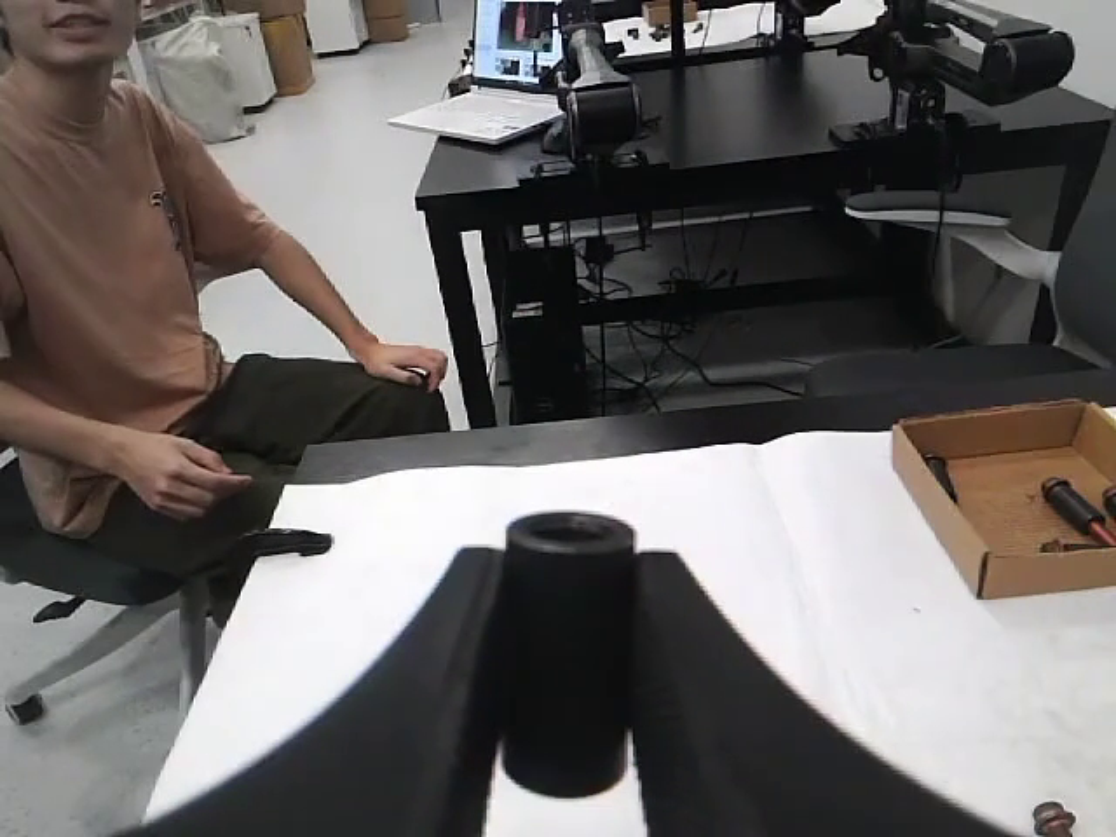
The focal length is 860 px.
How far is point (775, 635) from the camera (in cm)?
56.1
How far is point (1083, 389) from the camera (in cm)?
76.3
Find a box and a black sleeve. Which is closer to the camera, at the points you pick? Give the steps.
Box: pixel (977, 558), depth ≈ 56.0 cm
Black sleeve: pixel (567, 672), depth ≈ 10.7 cm
Comparison: 10.7 < 56.0
Closer to the camera: black sleeve
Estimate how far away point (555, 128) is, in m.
1.56
